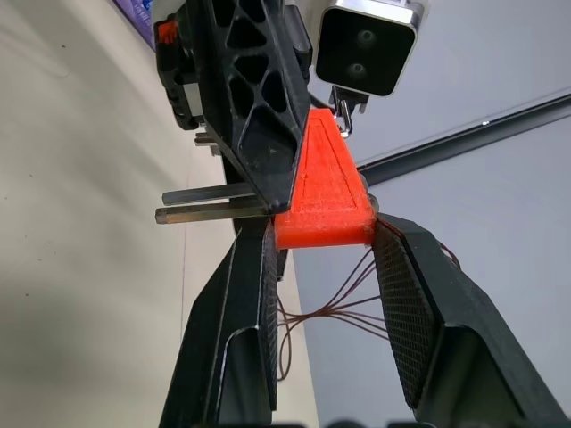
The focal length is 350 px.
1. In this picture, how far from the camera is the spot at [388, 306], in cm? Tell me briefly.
Estimated at 8.4 centimeters.
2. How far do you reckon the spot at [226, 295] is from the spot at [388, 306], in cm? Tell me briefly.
Best guess: 4.0 centimeters.
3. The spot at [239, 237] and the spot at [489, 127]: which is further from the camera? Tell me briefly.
The farther one is the spot at [489, 127].
